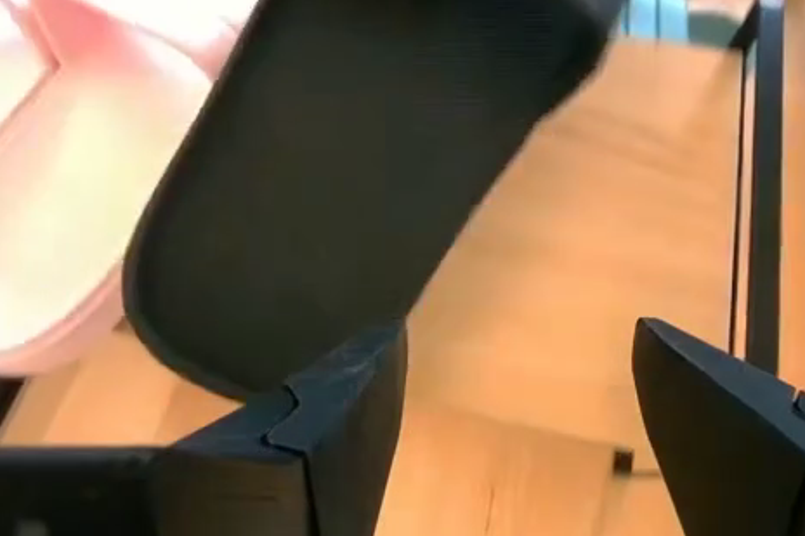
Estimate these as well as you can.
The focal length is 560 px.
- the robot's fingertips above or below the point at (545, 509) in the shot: above
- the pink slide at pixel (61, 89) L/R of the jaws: left
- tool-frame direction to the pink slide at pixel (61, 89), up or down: up
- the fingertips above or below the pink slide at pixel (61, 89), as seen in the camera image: below
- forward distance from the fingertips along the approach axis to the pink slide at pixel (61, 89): 15.5 centimetres
